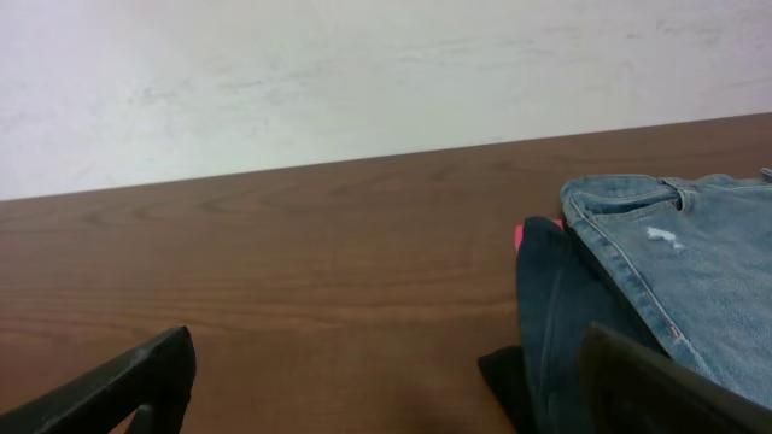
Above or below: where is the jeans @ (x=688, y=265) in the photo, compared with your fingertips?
Above.
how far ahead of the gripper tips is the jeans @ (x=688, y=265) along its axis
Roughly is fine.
About 15 cm.
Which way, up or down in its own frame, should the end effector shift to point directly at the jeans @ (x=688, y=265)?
Down.
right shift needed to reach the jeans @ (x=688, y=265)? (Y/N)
Y.
